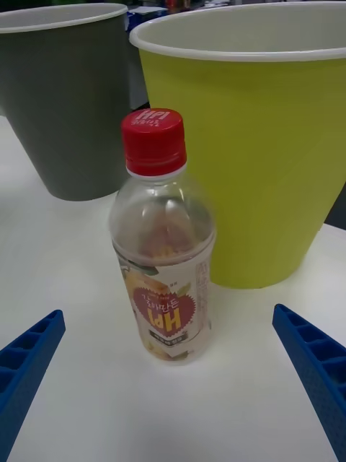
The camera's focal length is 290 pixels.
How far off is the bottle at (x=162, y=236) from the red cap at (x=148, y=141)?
About 50 mm.
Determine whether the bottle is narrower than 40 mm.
No.
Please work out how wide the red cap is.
About 29 mm.
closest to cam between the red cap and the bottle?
The red cap.
